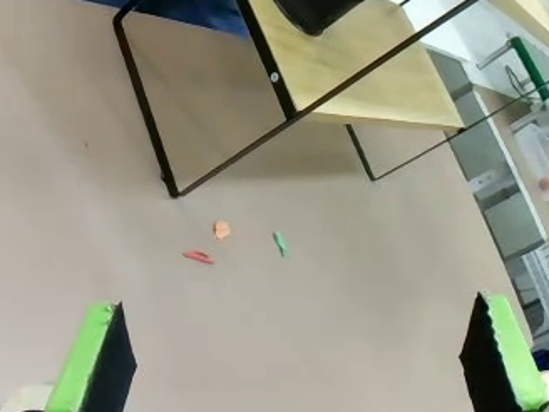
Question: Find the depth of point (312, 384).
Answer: Approx. 618 millimeters

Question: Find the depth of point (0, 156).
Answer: Approx. 461 millimeters

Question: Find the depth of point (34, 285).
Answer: Approx. 434 millimeters

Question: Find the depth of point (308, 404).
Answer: Approx. 600 millimeters

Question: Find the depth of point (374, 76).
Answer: Approx. 644 millimeters

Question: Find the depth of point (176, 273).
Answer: Approx. 553 millimeters

